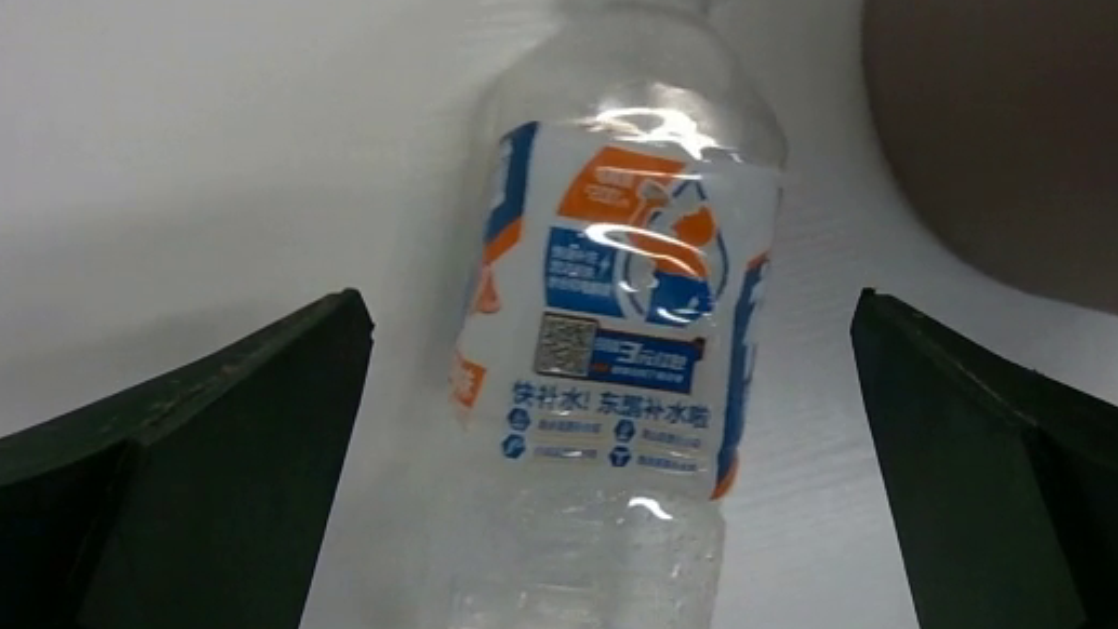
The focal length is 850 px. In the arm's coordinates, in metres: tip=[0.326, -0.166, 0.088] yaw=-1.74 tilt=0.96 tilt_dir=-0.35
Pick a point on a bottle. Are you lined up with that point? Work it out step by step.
Bottle: pixel (602, 370)
Going straight down, the gripper lands at: (576, 305)
Error right in the picture ≈ 0.005 m
Error up in the picture ≈ -0.013 m
Picture right, in the arm's axes = (cos(yaw), sin(yaw)) = (cos(-1.74), sin(-1.74)) = (-0.168, -0.986)
Picture up, in the arm's axes = (-sin(yaw), cos(yaw)) = (0.986, -0.168)
Move = error right × picture right + error up × picture up = 0.005 × (-0.168, -0.986) + (-0.013) × (0.986, -0.168) = (-0.014, -0.003) m
New position = tip + move = (0.326, -0.166) + (-0.014, -0.003) = (0.312, -0.169) m
Distance to move = √((-0.014)² + (-0.003)²) = 0.014 m
Lined up (within 0.02 m)? 0.014 < 0.02, so yes
